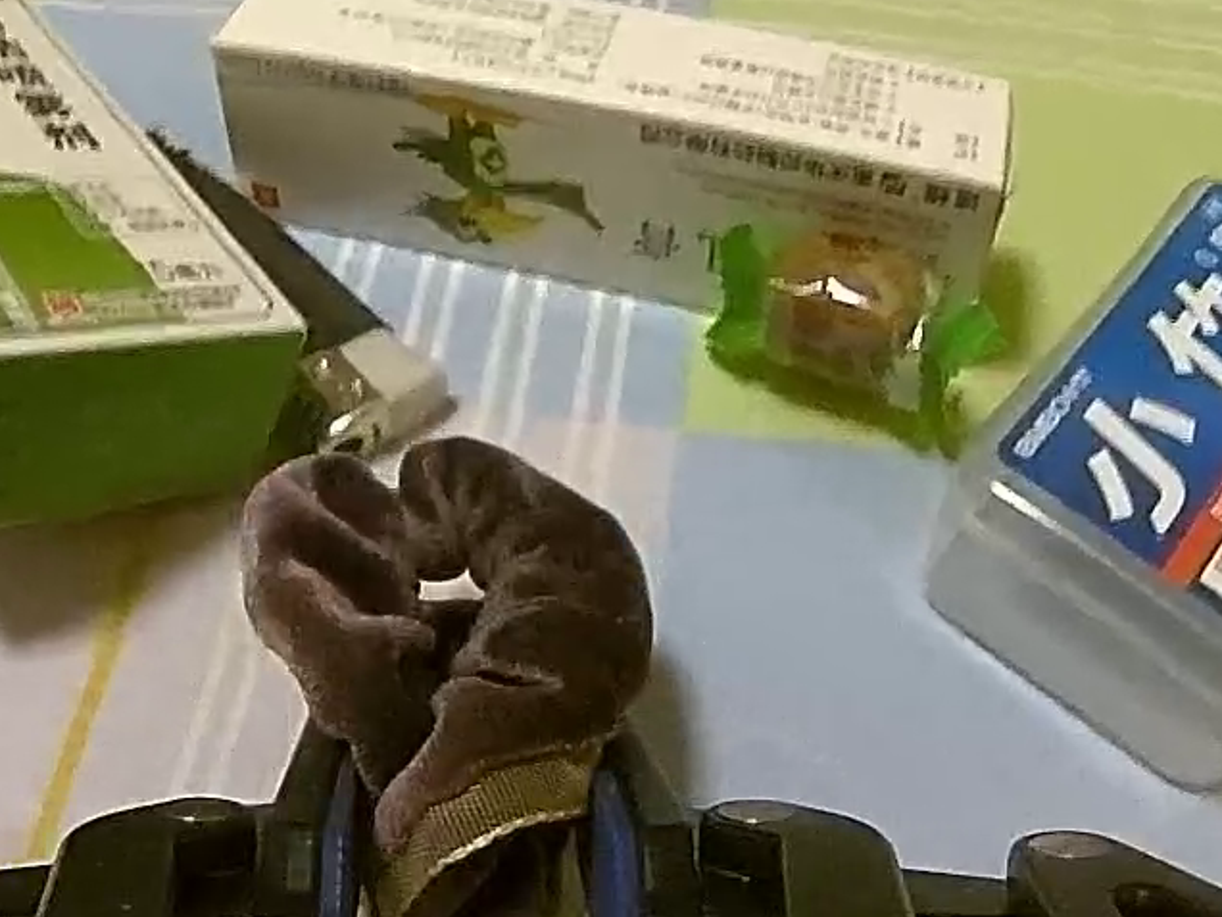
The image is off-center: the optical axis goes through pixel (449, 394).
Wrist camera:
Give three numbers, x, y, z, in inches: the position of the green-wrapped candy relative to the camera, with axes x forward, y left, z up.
(7.8, -2.1, 0.5)
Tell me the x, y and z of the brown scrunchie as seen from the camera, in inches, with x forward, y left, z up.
(5.1, 0.0, -0.9)
